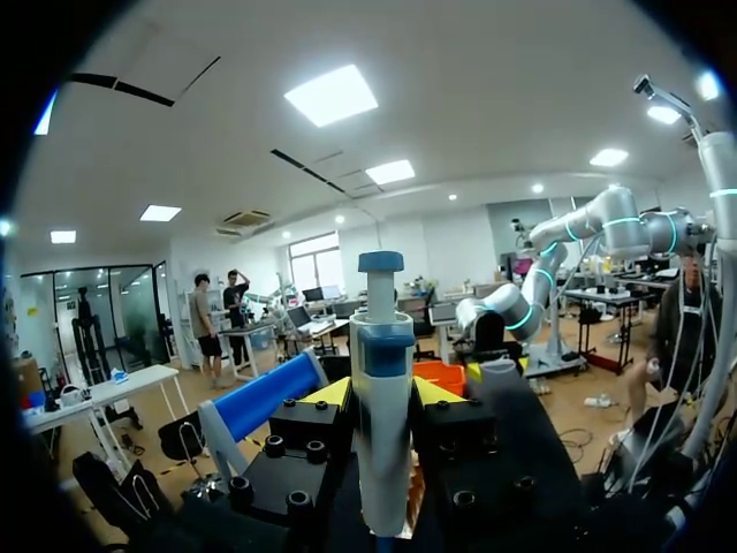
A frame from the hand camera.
1. what is distance between the point at (364, 244) and the point at (232, 244)
In m, please.
3.15 m.
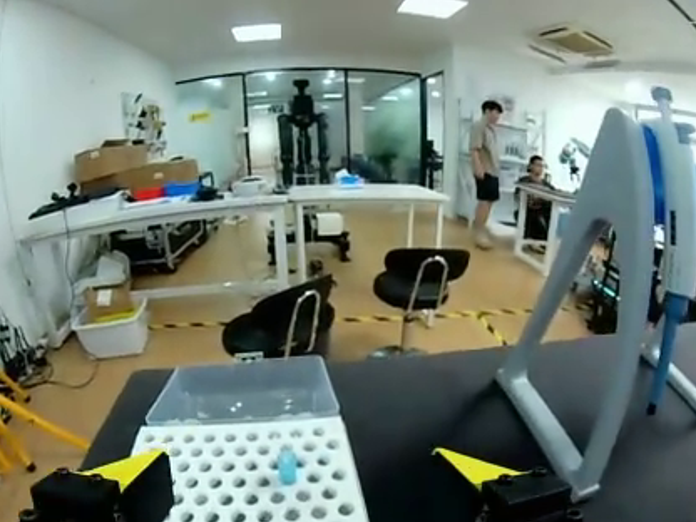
2. what is distance between the point at (410, 275) and the point at (564, 104)
In m, please.
5.08 m.
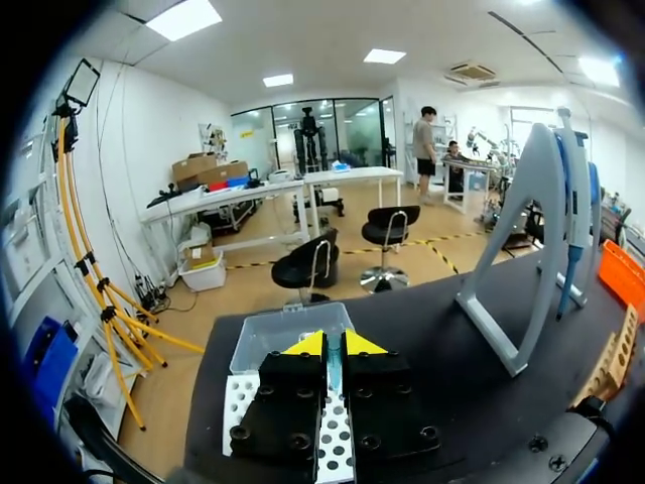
3. what is distance between the point at (202, 128) and the white perforated tray at (238, 404)
In m, please.
4.29 m.
